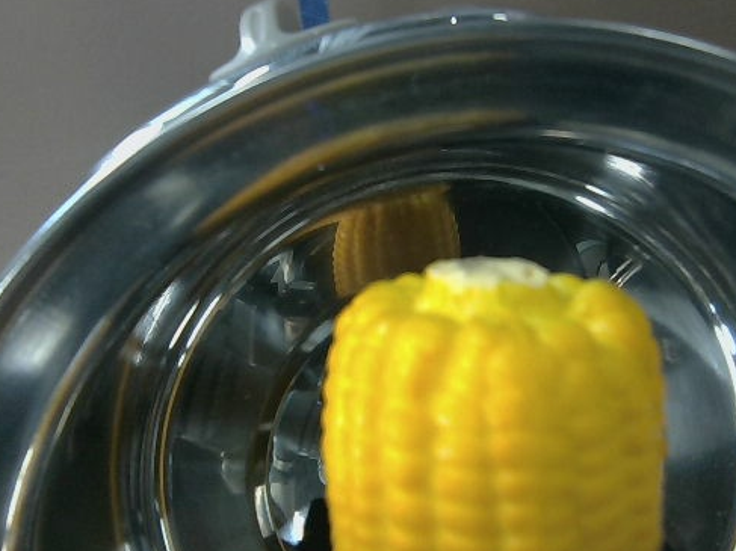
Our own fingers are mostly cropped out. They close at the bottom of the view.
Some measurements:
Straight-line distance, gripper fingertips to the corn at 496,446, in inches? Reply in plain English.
Straight-line range from the fingertips to the corn at 496,446: 2.6 in.
